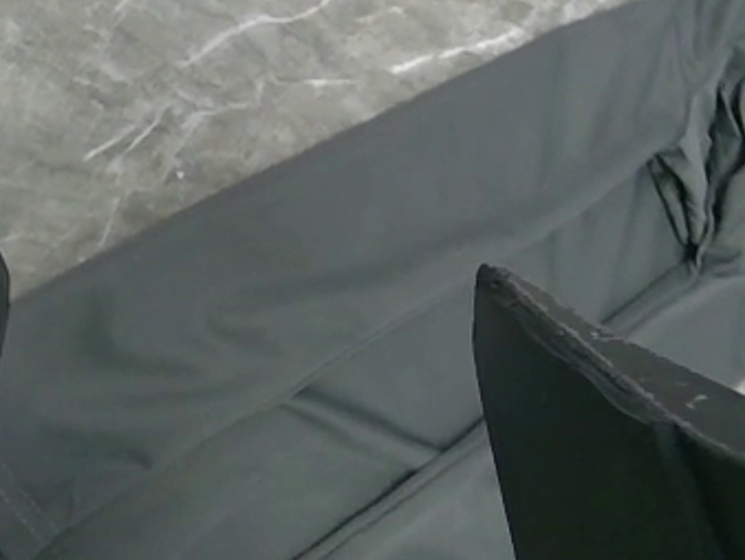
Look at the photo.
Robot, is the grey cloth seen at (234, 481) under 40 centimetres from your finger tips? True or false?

True

